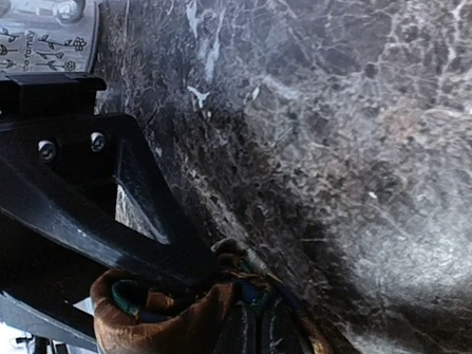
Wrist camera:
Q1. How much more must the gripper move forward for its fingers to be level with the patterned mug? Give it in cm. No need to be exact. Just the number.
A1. 21

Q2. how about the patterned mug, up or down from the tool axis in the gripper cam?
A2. up

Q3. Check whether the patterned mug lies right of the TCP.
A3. No

